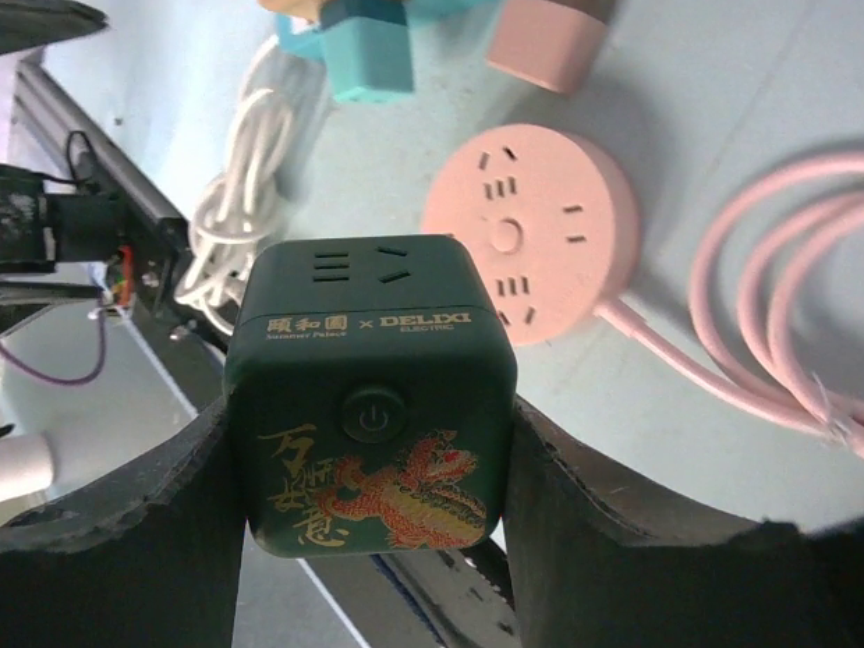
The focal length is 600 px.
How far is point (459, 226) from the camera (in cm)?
29.2
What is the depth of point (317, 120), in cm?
38.9
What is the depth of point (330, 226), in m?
0.394
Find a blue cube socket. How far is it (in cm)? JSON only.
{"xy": [375, 64], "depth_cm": 27.7}
